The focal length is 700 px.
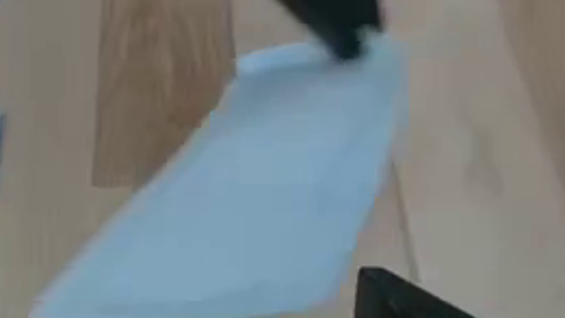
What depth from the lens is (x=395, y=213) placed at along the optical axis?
0.200 meters

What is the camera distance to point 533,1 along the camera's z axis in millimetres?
243

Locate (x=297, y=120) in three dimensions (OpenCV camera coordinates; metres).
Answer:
(0.002, -0.007, 0.132)

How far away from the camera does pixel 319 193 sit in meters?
0.109

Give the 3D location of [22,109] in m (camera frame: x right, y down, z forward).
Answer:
(-0.085, -0.016, 0.222)

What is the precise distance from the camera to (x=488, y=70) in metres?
0.227

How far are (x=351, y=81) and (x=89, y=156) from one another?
0.334 feet

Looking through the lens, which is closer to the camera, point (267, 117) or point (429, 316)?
point (429, 316)

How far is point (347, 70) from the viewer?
146 mm

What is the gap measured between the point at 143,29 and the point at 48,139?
0.052m

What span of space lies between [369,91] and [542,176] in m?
0.092

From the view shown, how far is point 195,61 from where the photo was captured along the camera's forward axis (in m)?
0.232

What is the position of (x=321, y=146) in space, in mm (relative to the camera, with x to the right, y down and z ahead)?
(6, -2, 122)

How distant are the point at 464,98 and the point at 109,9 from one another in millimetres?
123

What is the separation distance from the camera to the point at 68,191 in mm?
206

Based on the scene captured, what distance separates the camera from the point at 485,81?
0.225 meters

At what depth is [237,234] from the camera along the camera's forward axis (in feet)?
0.336

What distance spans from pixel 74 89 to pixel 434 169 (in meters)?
0.116
